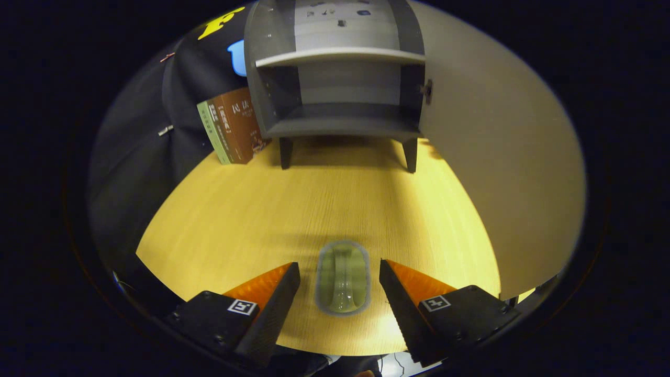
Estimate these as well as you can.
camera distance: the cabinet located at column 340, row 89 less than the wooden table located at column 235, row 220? no
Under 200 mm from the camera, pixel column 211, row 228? no
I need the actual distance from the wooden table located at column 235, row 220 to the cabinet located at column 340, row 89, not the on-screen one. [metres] Close to 0.60 m.
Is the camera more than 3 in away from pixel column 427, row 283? yes
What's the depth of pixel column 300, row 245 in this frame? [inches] About 12 in.
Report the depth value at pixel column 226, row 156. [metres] 0.48 m from the camera.
